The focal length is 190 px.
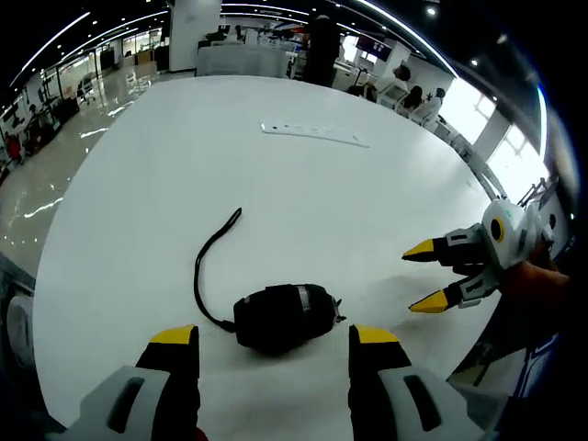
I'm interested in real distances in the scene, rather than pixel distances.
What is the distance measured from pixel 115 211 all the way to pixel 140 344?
0.203m

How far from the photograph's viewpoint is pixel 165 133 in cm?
34.0

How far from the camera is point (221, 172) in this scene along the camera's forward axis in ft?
0.988

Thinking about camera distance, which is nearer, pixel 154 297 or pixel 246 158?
pixel 154 297

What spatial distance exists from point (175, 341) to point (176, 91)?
0.782 m

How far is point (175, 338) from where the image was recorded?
0.080 meters

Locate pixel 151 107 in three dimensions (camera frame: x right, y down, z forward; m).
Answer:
(-0.408, -0.397, 0.412)

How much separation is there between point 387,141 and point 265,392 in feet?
2.377

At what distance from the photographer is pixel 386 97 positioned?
2.130m

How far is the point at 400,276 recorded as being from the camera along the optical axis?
263 millimetres

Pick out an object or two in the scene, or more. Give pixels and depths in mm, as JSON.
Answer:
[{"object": "tape measure", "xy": [280, 317], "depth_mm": 132}, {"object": "black strap", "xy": [200, 254], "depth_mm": 217}]

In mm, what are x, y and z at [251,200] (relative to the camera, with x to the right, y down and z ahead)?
(-44, -48, 281)

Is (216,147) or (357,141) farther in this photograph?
(357,141)

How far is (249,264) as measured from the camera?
0.754 ft

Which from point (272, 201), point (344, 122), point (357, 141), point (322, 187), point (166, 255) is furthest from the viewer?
point (344, 122)

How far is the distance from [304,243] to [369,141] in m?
0.441

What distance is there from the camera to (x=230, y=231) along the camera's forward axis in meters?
0.247

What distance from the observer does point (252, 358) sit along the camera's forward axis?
173 mm
